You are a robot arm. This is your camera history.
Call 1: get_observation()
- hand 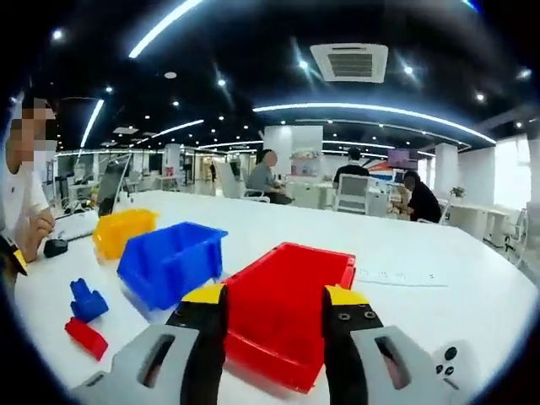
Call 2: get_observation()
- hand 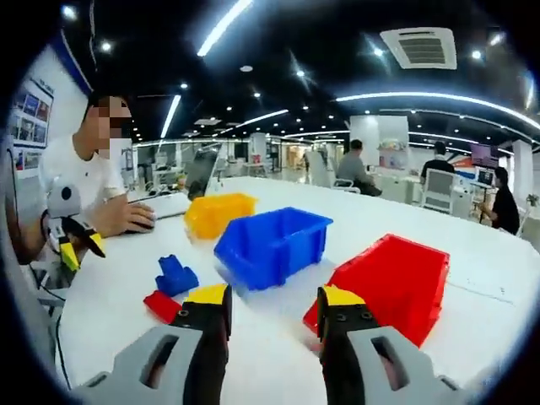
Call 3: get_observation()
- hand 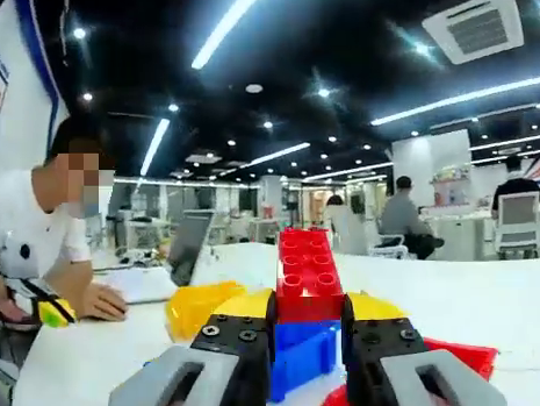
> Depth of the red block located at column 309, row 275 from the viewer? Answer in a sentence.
The camera depth at the red block located at column 309, row 275 is 121 mm.
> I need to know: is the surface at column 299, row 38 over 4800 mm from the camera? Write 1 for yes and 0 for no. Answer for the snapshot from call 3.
0
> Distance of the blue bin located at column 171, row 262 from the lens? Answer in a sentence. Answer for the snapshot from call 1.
The blue bin located at column 171, row 262 appears at a camera distance of 180 mm.
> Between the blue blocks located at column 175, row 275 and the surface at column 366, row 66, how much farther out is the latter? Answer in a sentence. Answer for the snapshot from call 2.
The difference in camera distance, the surface at column 366, row 66 minus the blue blocks located at column 175, row 275, is 1817 mm.
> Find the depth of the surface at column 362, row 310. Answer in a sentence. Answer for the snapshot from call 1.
The depth of the surface at column 362, row 310 is 69 mm.
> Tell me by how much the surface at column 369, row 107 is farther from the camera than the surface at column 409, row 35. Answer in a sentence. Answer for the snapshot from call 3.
The depth of the surface at column 369, row 107 exceeds that of the surface at column 409, row 35 by 1753 mm.
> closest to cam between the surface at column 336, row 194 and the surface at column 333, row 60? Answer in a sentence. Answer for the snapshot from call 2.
Between the surface at column 336, row 194 and the surface at column 333, row 60, the lens is nearest to the surface at column 336, row 194.
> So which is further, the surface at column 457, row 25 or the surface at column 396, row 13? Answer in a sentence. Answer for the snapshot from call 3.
Comparing how far the surface at column 457, row 25 and the surface at column 396, row 13 are from the camera, the farther is the surface at column 396, row 13.
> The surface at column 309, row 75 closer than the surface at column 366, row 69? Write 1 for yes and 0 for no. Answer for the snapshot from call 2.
0
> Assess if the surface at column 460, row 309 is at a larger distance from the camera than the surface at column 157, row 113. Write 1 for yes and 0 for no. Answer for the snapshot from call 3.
0
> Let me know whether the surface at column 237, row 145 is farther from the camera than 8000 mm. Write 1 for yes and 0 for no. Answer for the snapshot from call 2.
0
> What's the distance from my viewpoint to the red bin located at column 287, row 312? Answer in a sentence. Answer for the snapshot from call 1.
Looking through the camera, the red bin located at column 287, row 312 is about 206 mm away.
